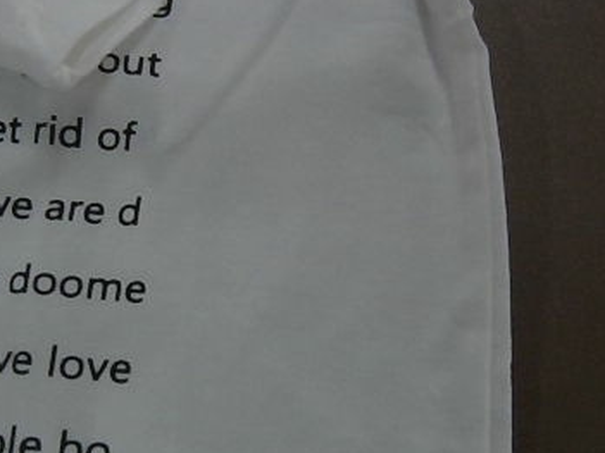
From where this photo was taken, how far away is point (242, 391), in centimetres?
21.4
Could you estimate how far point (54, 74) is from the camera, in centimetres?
23.3
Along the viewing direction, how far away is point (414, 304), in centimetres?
22.3
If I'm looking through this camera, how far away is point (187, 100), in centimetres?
23.9
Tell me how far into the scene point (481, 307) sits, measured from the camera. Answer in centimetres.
22.3
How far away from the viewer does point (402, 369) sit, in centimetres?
21.7
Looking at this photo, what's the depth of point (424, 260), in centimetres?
22.6
